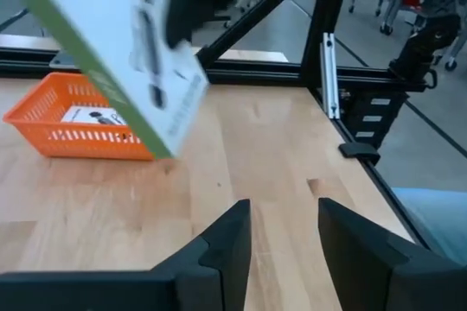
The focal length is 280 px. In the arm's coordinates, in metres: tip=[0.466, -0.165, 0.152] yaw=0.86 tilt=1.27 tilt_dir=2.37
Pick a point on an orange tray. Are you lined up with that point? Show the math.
Orange tray: at (59, 138)
Going straight down, the gripper lands: below the picture
Gap right in the picture ≈ -0.205 m
Gap up in the picture ≈ 0.173 m
Picture right, in the arm's axes = (cos(yaw), sin(yaw)) = (cos(0.86), sin(0.86)) = (0.652, 0.758)
Picture up, in the arm's axes = (-sin(yaw), cos(yaw)) = (-0.758, 0.652)
Move = gap right × picture right + gap up × picture up = -0.205 × (0.652, 0.758) + 0.173 × (-0.758, 0.652) = (-0.265, -0.043) m
Target = tip + move = (0.466, -0.165) + (-0.265, -0.043) = (0.201, -0.208) m
Distance to move = √((-0.265)² + (-0.043)²) = 0.268 m
Lined up (within 0.02 m)? 0.268 ≥ 0.02, so no
